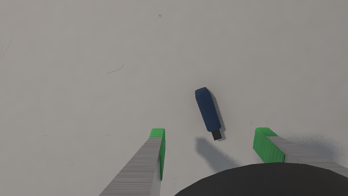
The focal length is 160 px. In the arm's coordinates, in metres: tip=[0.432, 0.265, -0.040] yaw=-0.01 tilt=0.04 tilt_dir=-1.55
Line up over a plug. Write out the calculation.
Plug: pixel (208, 112)
Spot straight below the gripper: (198, 110)
Offset right in the picture ≈ 0.006 m
Offset up in the picture ≈ 0.004 m
Picture right, in the arm's axes = (cos(yaw), sin(yaw)) = (cos(-0.01), sin(-0.01)) = (1.000, -0.010)
Picture up, in the arm's axes = (-sin(yaw), cos(yaw)) = (0.010, 1.000)
Move = offset right · picture right + offset up · picture up = 0.006 · (1.000, -0.010) + 0.004 · (0.010, 1.000) = (0.006, 0.004) m
New position = tip + move = (0.432, 0.265) + (0.006, 0.004) = (0.438, 0.269) m
Distance to move = √(0.006² + 0.004²) = 0.007 m
Lined up before moving (within 0.02 m)? 0.007 < 0.02, so yes
